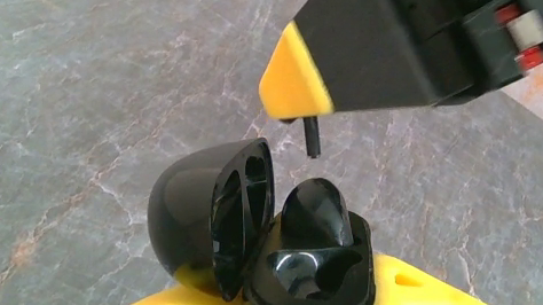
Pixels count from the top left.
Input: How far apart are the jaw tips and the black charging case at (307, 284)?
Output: 1.8 centimetres
